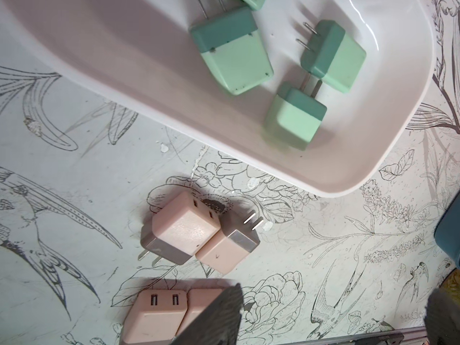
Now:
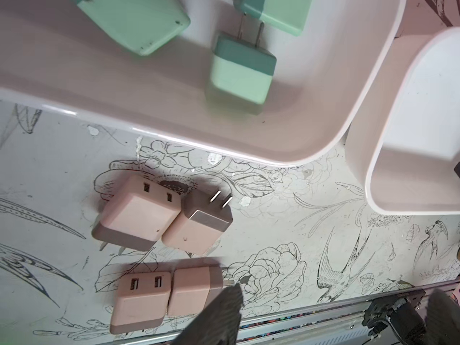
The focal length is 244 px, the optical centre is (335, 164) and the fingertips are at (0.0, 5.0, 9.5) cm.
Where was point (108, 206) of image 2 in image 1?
[159, 217]
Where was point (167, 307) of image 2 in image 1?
[179, 328]
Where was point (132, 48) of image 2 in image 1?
[229, 88]
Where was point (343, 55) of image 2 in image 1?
[373, 112]
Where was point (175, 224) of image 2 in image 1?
[212, 241]
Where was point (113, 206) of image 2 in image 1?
[166, 217]
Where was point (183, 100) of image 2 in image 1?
[247, 131]
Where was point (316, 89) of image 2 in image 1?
[345, 136]
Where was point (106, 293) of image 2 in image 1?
[120, 308]
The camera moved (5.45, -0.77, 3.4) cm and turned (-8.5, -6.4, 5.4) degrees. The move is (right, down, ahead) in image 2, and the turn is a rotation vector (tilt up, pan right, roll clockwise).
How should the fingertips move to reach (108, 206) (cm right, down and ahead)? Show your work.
In image 1: (159, 217)
Lens distortion: small
With the camera's turn undone = (159, 217) rotated by (8.5, 6.4, -5.4) degrees = (205, 191)
Shift in x = 205 - 108 = 97 px
Pixels from centre = 205 - 335 = -130 px
Depth = (focal length * move right - pixels from centre * move ahead) / shift = (244 * 5.45 - (-130) * 3.4) / 97 = (1329.8 - (-442)) / 97 = 1771.8 / 97 = 18.3 cm
Right of the camera: about -17.1 cm
Down from the camera: about 3.0 cm
From the fingertips = (right, down, depth) - fingertips = (-17.1, 3.0, 18.3) - (0.0, 5.0, 9.5) = (-17.1, -2.0, 8.8) cm
Between the fingers? no
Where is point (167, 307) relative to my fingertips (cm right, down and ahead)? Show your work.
In image 1: (179, 328)
Lens distortion: small
With the camera's turn undone = (179, 328) rotated by (8.5, 6.4, -5.4) degrees = (238, 283)
Shift in x = 238 - 167 = 71 px
Pixels from centre = 238 - 335 = -97 px
Depth = (focal length * move right - pixels from centre * move ahead) / shift = (244 * 5.45 - (-97) * 3.4) / 71 = (1329.8 - (-329.8)) / 71 = 1659.6 / 71 = 23.4 cm
Right of the camera: about -16.1 cm
Down from the camera: about 12.9 cm
From the fingertips = (right, down, depth) - fingertips = (-16.1, 12.9, 23.4) - (0.0, 5.0, 9.5) = (-16.1, 7.9, 13.9) cm
Between the fingers? no
